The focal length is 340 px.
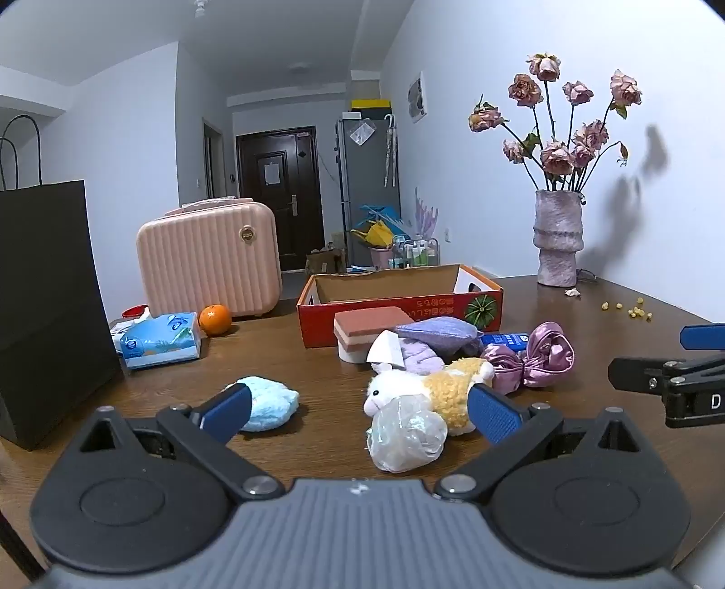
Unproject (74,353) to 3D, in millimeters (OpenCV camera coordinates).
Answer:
(-418, 73, 358)

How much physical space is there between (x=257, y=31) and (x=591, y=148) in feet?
10.07

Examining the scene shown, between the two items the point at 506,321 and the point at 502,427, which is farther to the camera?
the point at 506,321

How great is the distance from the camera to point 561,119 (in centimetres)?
81.8

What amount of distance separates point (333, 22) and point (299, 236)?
121.11 inches

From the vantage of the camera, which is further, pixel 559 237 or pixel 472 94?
pixel 472 94

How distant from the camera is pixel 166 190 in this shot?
2.41 metres

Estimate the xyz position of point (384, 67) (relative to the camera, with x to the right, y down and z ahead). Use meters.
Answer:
(0.250, -2.495, 2.958)

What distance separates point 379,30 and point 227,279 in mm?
2904

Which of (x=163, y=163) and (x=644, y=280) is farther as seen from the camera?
(x=163, y=163)

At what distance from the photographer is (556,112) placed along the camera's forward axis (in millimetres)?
831

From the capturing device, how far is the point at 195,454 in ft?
0.22

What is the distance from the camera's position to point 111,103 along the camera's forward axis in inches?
80.66

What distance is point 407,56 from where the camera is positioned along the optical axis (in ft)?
7.12

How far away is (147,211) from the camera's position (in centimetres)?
242.5

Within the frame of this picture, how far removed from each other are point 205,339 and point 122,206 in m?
2.69

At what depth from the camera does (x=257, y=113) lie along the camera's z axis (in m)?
4.16

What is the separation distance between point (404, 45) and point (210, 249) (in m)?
2.64

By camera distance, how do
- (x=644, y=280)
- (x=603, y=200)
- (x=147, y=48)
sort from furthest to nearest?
(x=147, y=48) > (x=603, y=200) > (x=644, y=280)

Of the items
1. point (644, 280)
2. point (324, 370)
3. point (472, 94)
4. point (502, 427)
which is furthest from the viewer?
point (472, 94)

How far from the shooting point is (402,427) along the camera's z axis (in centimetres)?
25.0

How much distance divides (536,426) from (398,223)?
272.9 centimetres

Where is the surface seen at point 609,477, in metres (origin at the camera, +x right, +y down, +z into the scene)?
(0.052, 0.036, 0.049)
